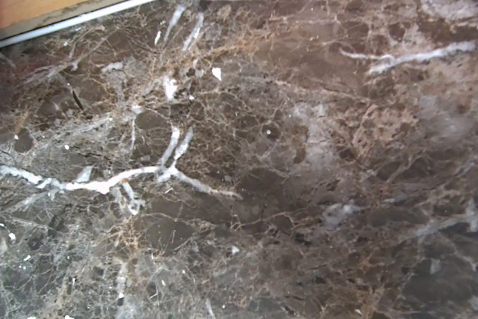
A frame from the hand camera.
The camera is 17.0 centimetres above the work surface.
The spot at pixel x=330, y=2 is 0.0 centimetres above the work surface.
